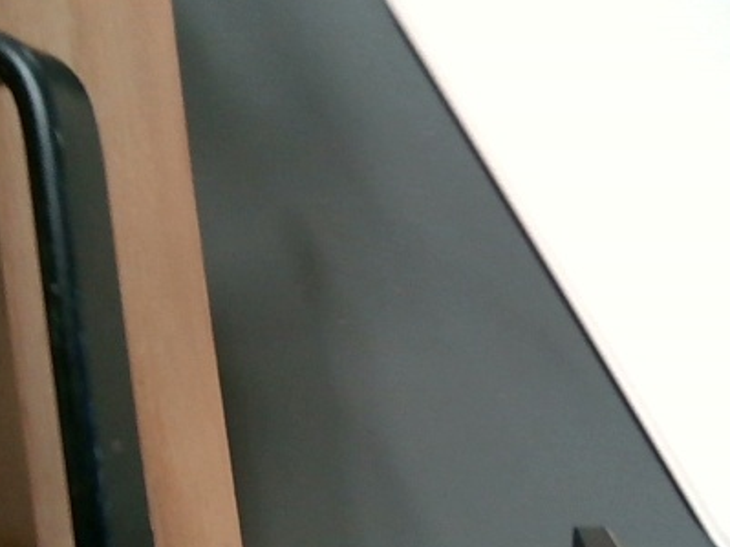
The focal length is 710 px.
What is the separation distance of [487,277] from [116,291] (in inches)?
9.97

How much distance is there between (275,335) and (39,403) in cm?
24.1

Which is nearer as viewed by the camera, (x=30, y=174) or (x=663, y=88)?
(x=30, y=174)

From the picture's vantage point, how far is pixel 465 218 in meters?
0.36

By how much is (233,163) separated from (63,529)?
273 millimetres

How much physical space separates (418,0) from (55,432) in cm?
28.9

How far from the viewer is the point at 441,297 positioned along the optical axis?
36.8 centimetres

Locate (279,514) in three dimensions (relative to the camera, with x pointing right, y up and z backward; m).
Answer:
(-0.048, -0.137, -0.397)

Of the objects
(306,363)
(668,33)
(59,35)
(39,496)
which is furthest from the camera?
(306,363)

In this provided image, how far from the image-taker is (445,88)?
36.3cm

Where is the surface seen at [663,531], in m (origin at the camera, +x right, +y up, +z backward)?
(0.148, -0.128, -0.337)

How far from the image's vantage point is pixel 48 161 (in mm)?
125

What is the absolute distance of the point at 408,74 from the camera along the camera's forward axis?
370 millimetres

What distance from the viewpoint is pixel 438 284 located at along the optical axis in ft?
1.21

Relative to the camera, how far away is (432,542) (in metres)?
0.37

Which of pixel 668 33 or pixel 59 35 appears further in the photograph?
pixel 668 33

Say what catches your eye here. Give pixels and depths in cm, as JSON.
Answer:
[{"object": "handle", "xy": [83, 370], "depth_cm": 11.9}]

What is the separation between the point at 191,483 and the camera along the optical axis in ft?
0.64
